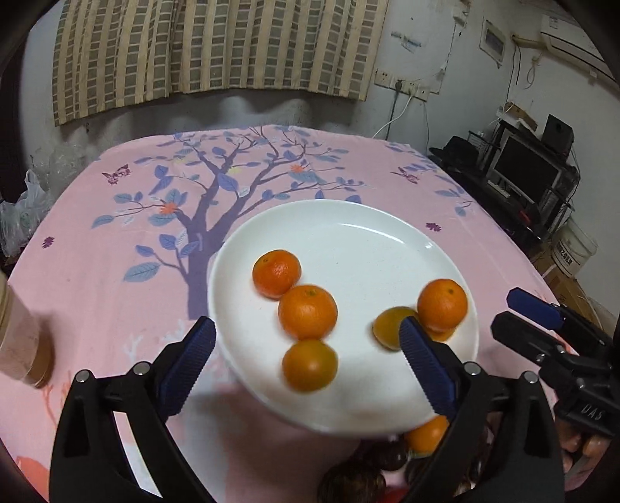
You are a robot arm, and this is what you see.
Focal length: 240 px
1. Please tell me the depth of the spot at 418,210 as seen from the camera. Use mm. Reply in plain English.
Seen from the camera, the spot at 418,210 lies at a depth of 380 millimetres.
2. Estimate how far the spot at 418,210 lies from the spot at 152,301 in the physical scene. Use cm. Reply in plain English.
Measured in 3D, the distance from the spot at 152,301 to the spot at 418,210 is 40.9 centimetres.
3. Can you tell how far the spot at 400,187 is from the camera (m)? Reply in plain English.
The spot at 400,187 appears at a camera distance of 0.437 metres.
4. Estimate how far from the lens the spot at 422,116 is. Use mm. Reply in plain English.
The estimated depth of the spot at 422,116 from the camera is 1023 millimetres.
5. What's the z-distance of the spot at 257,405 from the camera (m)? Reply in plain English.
In this image, the depth of the spot at 257,405 is roughly 0.146 metres.
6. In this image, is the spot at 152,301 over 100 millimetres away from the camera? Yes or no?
yes
